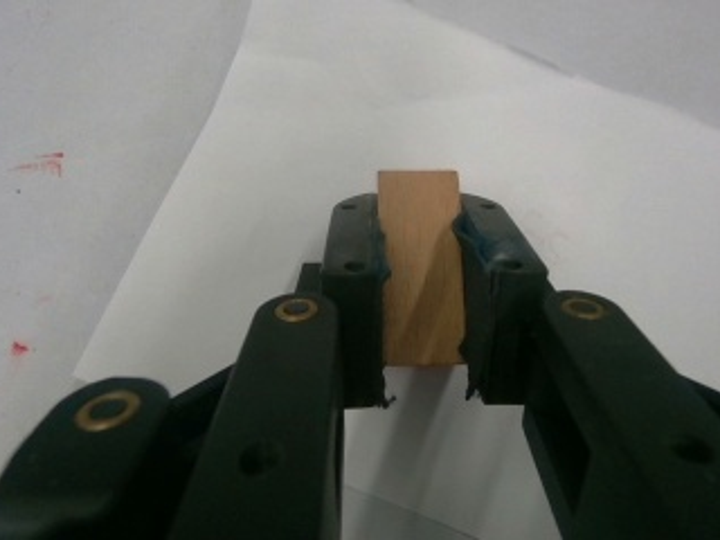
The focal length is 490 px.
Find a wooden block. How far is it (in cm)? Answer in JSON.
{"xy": [424, 311], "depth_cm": 9.1}
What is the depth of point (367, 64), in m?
0.114
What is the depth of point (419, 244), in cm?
9.2
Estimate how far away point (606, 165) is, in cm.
11.4
